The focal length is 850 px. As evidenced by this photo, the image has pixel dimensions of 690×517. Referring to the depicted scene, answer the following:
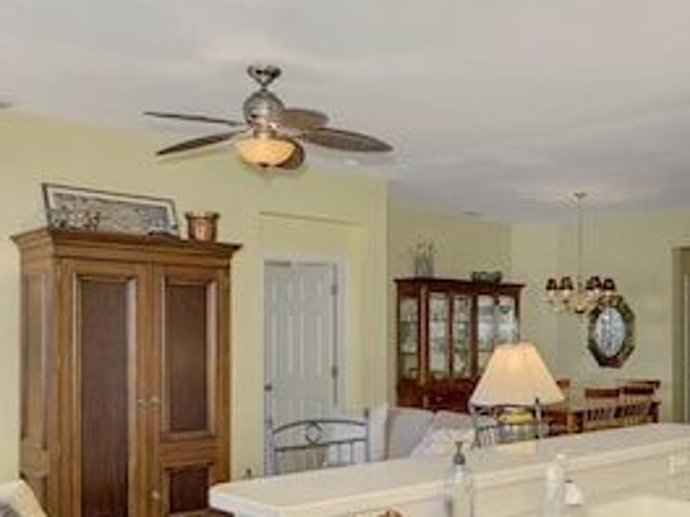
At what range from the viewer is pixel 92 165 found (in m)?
5.44

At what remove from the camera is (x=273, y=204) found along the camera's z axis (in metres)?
6.16

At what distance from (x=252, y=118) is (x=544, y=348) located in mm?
6131

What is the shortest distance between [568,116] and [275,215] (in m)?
2.25

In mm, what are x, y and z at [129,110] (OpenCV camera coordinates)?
(-1196, -823, 5115)

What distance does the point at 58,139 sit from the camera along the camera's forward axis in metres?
5.33

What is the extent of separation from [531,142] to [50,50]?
2.98 metres

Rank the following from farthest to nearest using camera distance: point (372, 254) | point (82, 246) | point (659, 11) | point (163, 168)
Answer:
point (372, 254), point (163, 168), point (82, 246), point (659, 11)

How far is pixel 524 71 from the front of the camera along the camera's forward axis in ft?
13.8

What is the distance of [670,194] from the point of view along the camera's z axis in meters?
7.35

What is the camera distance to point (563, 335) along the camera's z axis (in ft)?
29.7

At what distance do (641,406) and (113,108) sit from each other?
16.3 ft

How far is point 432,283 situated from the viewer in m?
8.07

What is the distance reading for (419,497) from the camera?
78.2 inches

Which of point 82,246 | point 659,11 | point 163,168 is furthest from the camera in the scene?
point 163,168

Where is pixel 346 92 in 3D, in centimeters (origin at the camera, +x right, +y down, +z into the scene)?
(3, -87, 463)

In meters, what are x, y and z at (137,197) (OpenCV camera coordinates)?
(-1.27, -0.37, 5.57)

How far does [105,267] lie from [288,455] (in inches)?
83.5

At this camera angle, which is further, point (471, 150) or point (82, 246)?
point (471, 150)

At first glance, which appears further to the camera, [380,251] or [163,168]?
[380,251]

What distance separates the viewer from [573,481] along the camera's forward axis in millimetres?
2319

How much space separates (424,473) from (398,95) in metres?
2.90
